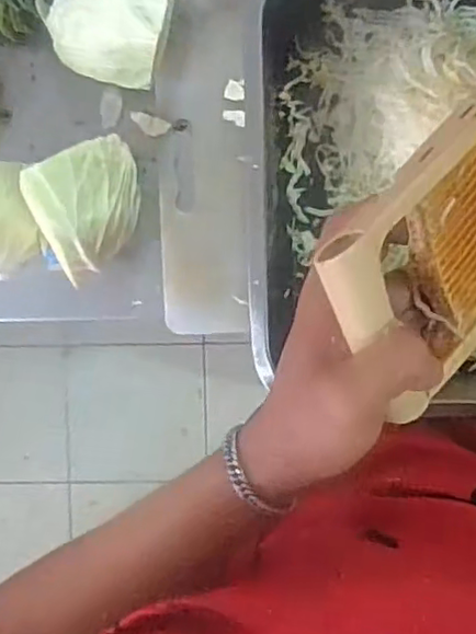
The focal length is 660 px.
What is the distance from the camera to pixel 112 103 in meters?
0.555

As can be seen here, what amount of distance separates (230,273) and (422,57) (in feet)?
0.801

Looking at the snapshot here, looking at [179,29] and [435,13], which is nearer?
[435,13]

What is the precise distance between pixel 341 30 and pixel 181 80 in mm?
139

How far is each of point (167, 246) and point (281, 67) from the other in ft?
0.584

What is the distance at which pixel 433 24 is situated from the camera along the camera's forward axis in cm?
48.8

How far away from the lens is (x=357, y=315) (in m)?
0.283

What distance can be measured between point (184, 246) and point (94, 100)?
0.144m

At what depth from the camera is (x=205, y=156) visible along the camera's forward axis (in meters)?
0.561

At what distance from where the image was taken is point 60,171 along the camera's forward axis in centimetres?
52.5

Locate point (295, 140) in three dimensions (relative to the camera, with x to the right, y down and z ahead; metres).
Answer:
(0.047, -0.144, 0.528)

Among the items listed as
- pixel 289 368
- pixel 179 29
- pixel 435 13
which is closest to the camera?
pixel 289 368

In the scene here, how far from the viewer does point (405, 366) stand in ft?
0.905

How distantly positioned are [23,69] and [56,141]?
0.204ft

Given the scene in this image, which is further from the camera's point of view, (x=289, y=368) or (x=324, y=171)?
(x=324, y=171)

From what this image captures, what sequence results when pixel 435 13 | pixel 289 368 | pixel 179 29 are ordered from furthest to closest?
pixel 179 29 → pixel 435 13 → pixel 289 368

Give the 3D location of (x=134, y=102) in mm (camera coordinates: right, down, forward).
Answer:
(-85, -180, 553)

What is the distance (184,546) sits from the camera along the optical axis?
38.4 cm

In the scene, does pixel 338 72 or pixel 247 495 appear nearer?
pixel 247 495

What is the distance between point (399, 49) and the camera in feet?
1.581

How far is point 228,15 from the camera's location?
0.546 metres

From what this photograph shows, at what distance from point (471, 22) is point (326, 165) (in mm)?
160

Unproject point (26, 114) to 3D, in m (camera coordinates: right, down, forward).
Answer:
(-0.176, -0.172, 0.568)
